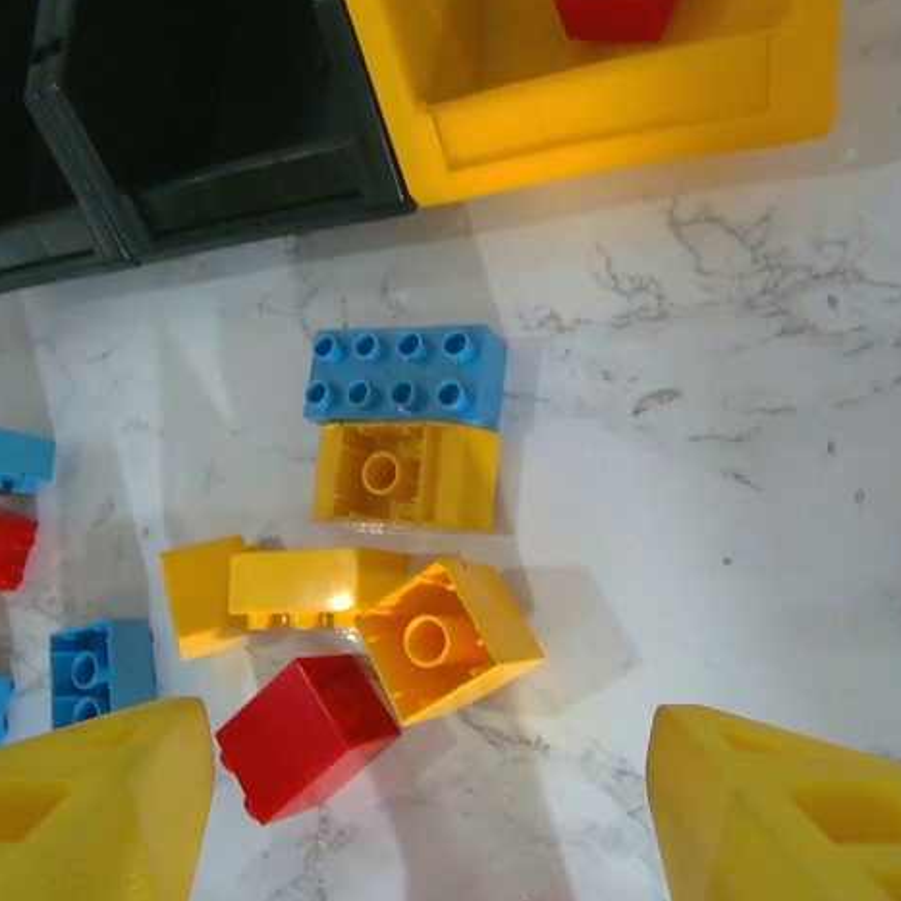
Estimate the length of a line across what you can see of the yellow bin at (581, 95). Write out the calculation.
Physical size ≈ 12.3 cm
Edge pixels: (377, 92), (838, 92)
Apparent size = 838 − 377 = 461 px
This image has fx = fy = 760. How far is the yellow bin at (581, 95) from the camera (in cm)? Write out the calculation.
Distance = focal length × physical size / apparent size = 760 × 12.3 / 461 = 20.3 cm
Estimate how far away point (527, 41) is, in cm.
26.3
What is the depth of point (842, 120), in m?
0.218
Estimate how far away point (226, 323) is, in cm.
30.7
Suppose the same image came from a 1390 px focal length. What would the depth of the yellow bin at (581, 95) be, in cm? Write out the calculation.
Distance = focal length × physical size / apparent size = 1390 × 12.3 / 461 = 37.1 cm
